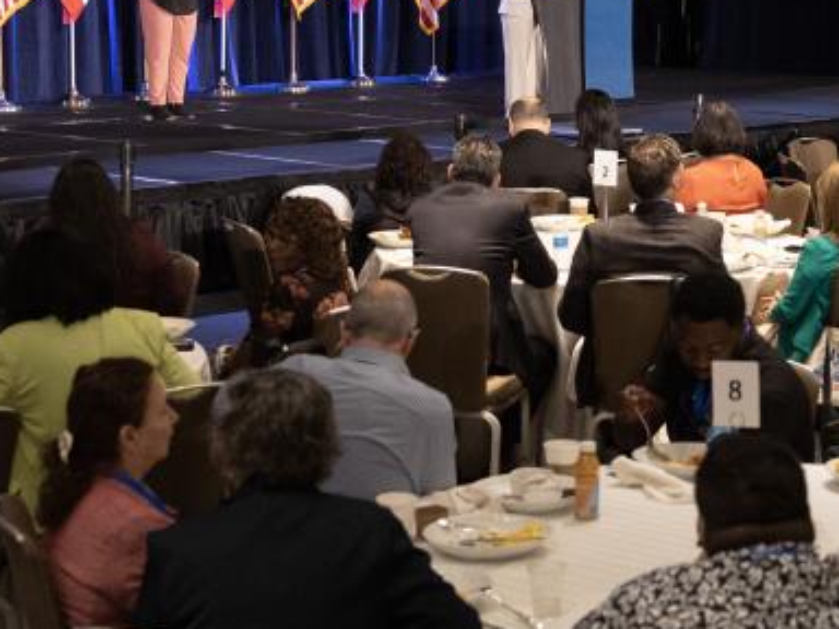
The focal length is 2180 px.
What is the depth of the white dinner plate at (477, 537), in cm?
438.5
